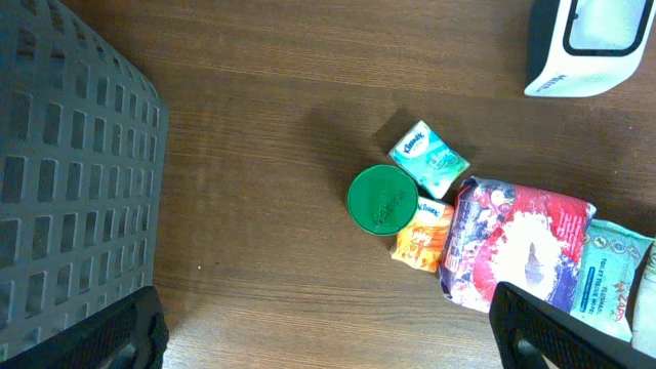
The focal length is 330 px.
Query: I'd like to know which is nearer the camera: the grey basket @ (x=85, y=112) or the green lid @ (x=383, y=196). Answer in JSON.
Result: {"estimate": "grey basket"}
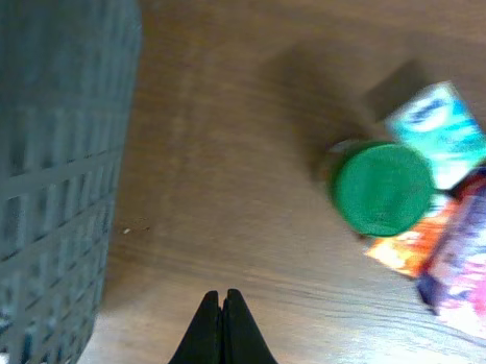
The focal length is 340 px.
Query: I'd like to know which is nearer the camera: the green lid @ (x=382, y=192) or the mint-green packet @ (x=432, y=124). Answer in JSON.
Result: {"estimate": "green lid"}
